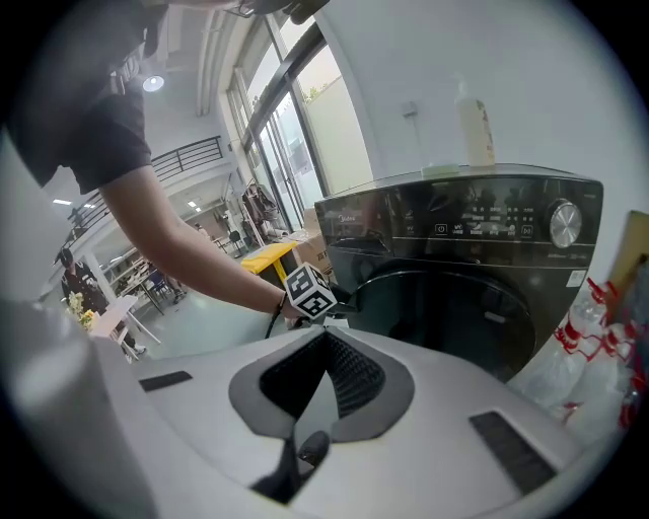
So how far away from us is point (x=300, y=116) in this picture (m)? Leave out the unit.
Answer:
1.55
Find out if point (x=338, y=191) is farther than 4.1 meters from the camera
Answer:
No
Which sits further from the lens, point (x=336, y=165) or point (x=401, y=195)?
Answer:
point (x=336, y=165)
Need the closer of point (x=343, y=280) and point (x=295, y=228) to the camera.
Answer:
point (x=343, y=280)
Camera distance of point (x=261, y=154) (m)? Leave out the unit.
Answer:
2.75
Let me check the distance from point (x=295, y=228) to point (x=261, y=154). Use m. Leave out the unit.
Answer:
1.77
